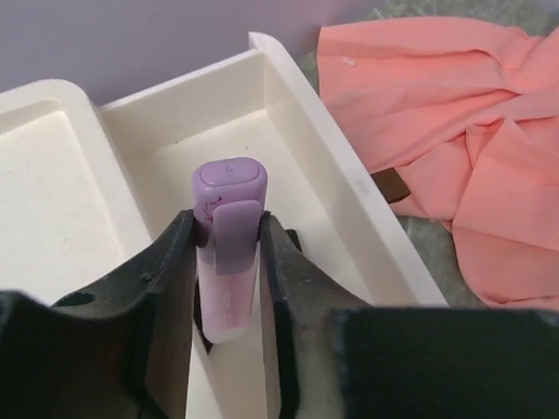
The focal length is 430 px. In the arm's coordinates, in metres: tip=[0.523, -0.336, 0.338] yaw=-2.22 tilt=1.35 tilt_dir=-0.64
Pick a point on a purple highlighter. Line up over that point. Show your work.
Purple highlighter: at (229, 181)
Going straight down, the gripper lands at: (231, 223)
Gap right in the image ≈ 0.002 m
Gap up in the image ≈ 0.005 m
Image right, in the arm's axes = (cos(yaw), sin(yaw)) = (cos(-2.22), sin(-2.22)) = (-0.605, -0.797)
Image up, in the arm's axes = (-sin(yaw), cos(yaw)) = (0.797, -0.605)
Move = gap right × image right + gap up × image up = 0.002 × (-0.605, -0.797) + 0.005 × (0.797, -0.605) = (0.003, -0.005) m
Goal = tip + move = (0.523, -0.336) + (0.003, -0.005) = (0.526, -0.341) m
Length of the move = √(0.003² + (-0.005)²) = 0.006 m
Lined up already (within 0.02 m)? 0.006 < 0.02, so yes
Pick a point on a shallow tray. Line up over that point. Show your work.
Shallow tray: at (1, 197)
Going straight down, the gripper lands at: (231, 223)
Gap right in the image ≈ -0.138 m
Gap up in the image ≈ 0.042 m
Image right, in the arm's axes = (cos(yaw), sin(yaw)) = (cos(-2.22), sin(-2.22)) = (-0.605, -0.797)
Image up, in the arm's axes = (-sin(yaw), cos(yaw)) = (0.797, -0.605)
Move = gap right × image right + gap up × image up = -0.138 × (-0.605, -0.797) + 0.042 × (0.797, -0.605) = (0.117, 0.085) m
Goal = tip + move = (0.523, -0.336) + (0.117, 0.085) = (0.640, -0.251) m
Length of the move = √(0.117² + 0.085²) = 0.145 m
Lined up already (within 0.02 m)? 0.145 ≥ 0.02, so no
